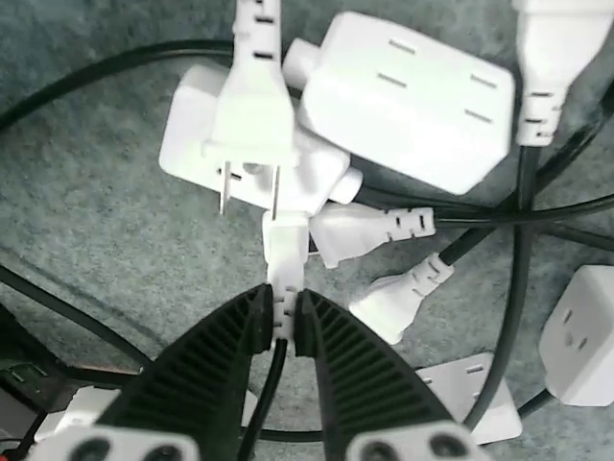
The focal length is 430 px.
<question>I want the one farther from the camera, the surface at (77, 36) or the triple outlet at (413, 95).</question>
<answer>I think the surface at (77, 36).</answer>
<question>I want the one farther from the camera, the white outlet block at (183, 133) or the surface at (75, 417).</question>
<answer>I think the surface at (75, 417).</answer>
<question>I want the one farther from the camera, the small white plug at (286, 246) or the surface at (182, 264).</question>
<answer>I think the surface at (182, 264).</answer>
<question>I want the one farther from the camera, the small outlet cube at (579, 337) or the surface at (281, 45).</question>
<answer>I think the small outlet cube at (579, 337).</answer>
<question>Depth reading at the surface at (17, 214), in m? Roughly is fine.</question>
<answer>0.17 m from the camera.</answer>
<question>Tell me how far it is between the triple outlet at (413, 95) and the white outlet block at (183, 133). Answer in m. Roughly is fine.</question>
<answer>About 0.06 m apart.</answer>
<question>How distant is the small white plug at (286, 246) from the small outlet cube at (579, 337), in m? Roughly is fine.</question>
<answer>~0.11 m</answer>
